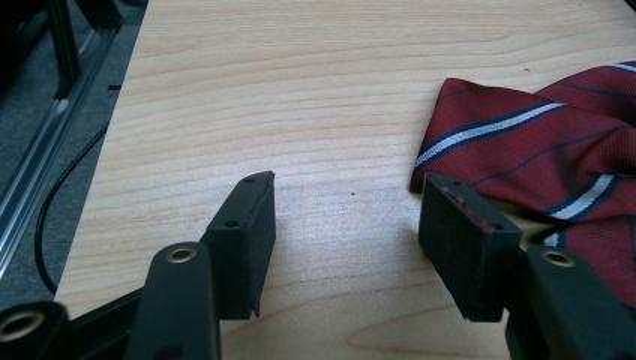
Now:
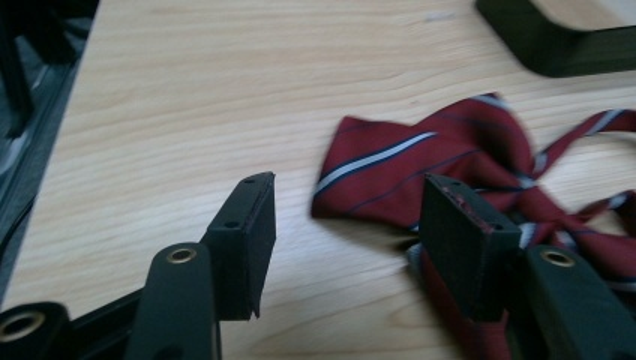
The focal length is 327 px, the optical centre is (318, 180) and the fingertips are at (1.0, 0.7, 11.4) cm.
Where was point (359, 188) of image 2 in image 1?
[475, 161]
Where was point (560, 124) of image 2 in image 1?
out of view
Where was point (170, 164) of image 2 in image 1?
[245, 118]
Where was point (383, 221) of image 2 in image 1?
[512, 201]
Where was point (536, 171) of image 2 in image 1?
out of view
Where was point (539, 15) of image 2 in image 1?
out of view
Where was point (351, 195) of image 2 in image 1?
[466, 169]
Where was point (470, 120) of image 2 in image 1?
[610, 92]
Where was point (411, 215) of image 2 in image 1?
[551, 197]
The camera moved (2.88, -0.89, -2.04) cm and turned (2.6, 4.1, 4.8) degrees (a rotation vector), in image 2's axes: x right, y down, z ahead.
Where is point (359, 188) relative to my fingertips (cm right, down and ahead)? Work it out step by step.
Same point in image 1: (475, 161)
Lens distortion: small
With the camera's turn undone = (475, 161) rotated by (-2.6, -4.1, -4.8) degrees = (445, 165)
Parallax in x = 445 - 359 = 86 px
Pixels from centre = 445 - 318 = 127 px
Depth = (focal length * move right - pixels from centre * move ahead) / parallax = (327 * 2.88 - 127 * (-2.04)) / 86 = (941.76 - (-259.08)) / 86 = 1200.84 / 86 = 14.0 cm
Right of the camera = (x - centre x) * depth / focal length = (359 - 318) * 14.0 / 327 = 1.8 cm
Down from the camera = (y - centre y) * depth / focal length = (188 - 180) * 14.0 / 327 = 0.3 cm
From the fingertips = (right, down, depth) - fingertips = (1.8, 0.3, 14.0) - (1.0, 0.7, 11.4) = (0.8, -0.4, 2.6) cm
Is that point where the fingertips would close? no
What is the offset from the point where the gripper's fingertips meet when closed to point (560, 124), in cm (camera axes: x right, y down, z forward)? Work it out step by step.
Same point in image 1: out of view, so can't triangulate
Depth by eye: about 17.3 cm
Right of the camera: about 13.0 cm
Down from the camera: about -3.0 cm
From the fingertips = (right, down, depth) - fingertips = (13.0, -3.0, 17.3) - (1.0, 0.7, 11.4) = (12.0, -3.7, 5.9) cm
Is that point where the fingertips would close? no
